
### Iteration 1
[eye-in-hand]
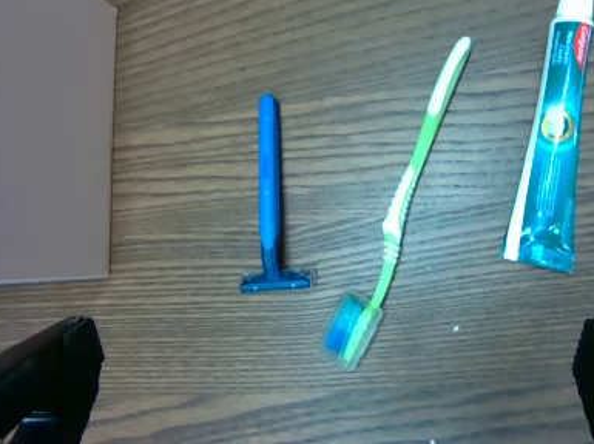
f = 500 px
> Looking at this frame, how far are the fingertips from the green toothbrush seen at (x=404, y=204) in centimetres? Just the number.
17.7

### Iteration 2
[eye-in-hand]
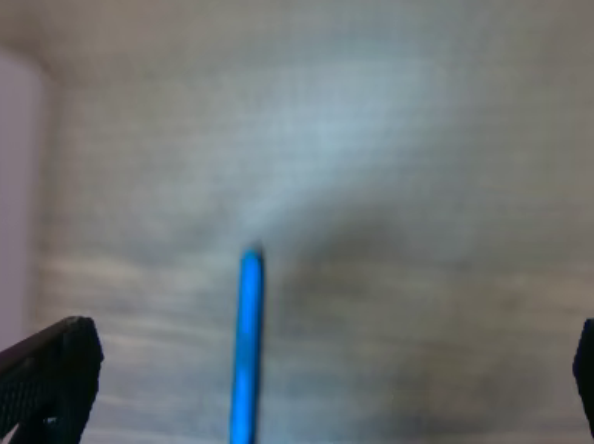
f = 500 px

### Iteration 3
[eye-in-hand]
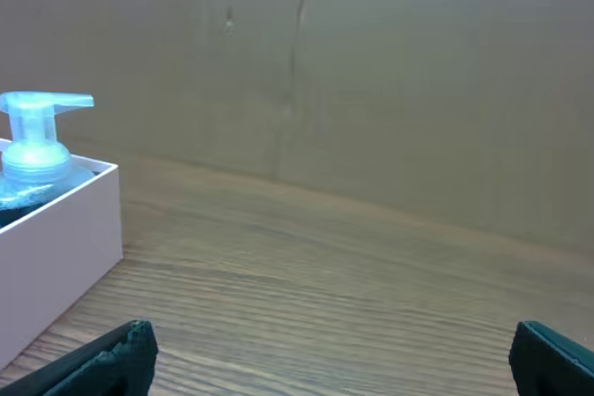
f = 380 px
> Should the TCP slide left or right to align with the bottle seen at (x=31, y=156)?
left
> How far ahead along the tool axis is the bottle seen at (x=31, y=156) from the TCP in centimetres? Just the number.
19.0
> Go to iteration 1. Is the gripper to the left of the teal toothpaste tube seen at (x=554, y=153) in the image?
Yes
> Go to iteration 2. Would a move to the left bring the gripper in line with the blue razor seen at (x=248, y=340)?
Yes
